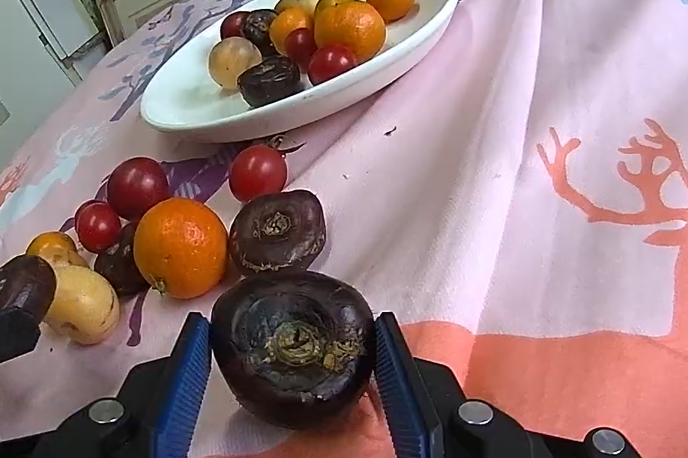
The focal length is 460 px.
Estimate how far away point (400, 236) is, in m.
0.168
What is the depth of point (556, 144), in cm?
17.3
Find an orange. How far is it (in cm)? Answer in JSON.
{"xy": [179, 247], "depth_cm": 19.1}
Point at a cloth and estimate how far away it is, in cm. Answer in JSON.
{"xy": [617, 203], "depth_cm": 14.3}
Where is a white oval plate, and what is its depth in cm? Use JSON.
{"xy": [183, 102], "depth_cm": 35.6}
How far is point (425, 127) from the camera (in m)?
0.231
